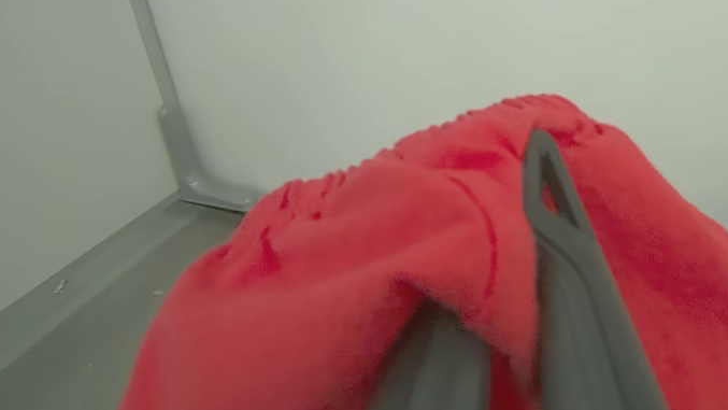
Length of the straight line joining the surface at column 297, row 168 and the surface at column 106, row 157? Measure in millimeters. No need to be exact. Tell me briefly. 316 mm
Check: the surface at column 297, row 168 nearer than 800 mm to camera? No.
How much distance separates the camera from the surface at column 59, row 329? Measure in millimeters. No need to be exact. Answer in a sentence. It's 1035 mm away.
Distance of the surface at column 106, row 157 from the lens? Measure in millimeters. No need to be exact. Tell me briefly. Maybe 1039 mm.
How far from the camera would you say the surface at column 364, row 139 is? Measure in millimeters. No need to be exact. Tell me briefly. 939 mm or so.
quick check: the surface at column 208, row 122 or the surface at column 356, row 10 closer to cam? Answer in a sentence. The surface at column 356, row 10 is closest.
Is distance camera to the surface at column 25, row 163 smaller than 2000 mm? Yes.
